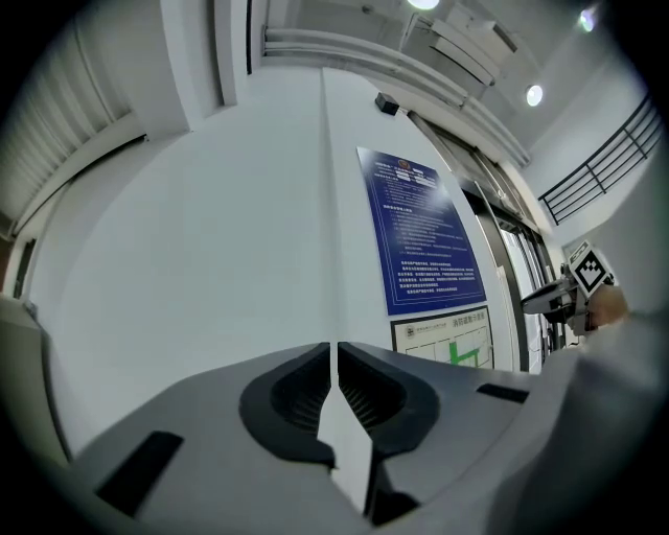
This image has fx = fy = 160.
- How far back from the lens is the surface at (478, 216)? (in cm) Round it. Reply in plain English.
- That's 112 centimeters.
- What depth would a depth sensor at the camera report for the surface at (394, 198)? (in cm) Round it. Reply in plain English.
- It's 34 centimeters away.
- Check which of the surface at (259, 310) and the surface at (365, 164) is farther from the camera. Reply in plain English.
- Probably the surface at (365, 164).
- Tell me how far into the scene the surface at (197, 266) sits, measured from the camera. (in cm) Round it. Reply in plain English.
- Close to 22 centimeters.
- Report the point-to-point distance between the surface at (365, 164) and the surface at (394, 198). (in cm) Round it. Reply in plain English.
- roughly 13 centimeters
